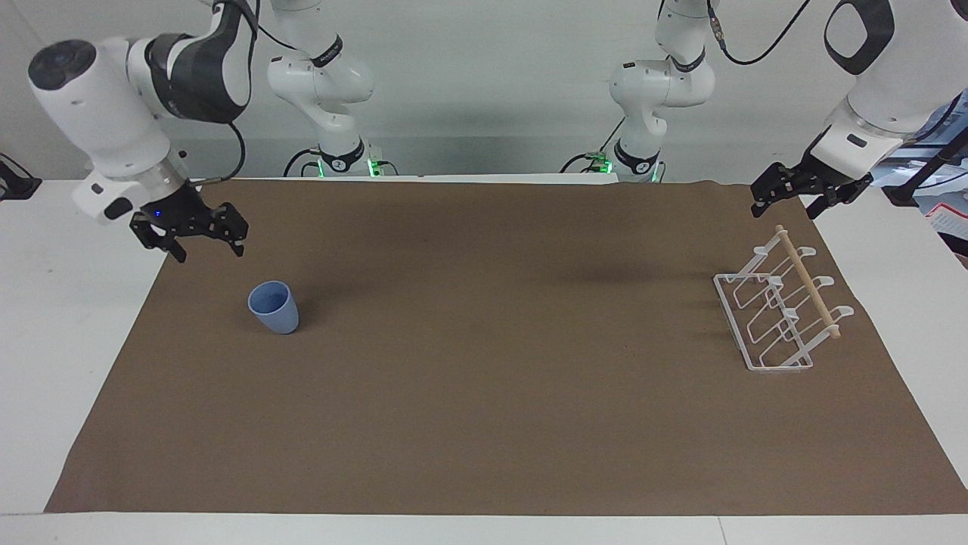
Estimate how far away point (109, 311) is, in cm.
99.4
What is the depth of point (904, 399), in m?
0.921
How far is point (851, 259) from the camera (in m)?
1.127
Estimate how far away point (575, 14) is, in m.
1.500
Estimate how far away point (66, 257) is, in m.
1.073
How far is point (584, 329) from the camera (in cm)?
99.3
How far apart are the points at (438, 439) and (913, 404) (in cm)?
93.2
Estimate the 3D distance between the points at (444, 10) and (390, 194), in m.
0.696
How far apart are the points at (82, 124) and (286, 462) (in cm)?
59.8
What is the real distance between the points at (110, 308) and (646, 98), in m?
1.302
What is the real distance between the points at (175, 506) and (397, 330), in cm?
47.6
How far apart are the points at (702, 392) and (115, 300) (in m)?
1.245
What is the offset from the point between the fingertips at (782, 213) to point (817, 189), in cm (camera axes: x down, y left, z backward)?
-2.5, -0.8, 6.8
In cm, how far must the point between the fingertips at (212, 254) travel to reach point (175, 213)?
14.2
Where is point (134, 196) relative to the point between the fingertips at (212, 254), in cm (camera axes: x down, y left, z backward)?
-6.6, -1.1, 18.4
